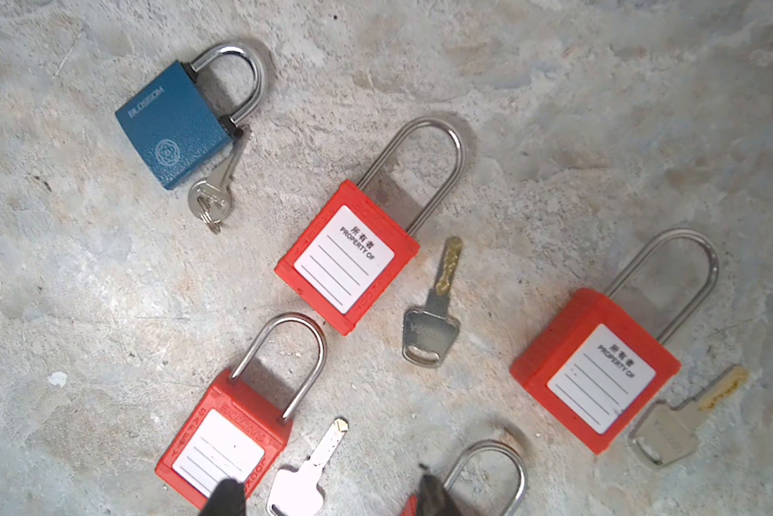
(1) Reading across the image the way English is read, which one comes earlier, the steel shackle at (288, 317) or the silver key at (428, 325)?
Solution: The steel shackle.
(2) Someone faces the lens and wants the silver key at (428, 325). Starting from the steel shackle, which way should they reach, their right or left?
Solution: Left.
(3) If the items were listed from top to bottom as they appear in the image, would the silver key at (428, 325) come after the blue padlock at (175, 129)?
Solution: Yes.
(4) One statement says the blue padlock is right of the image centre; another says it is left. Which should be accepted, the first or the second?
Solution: The second.
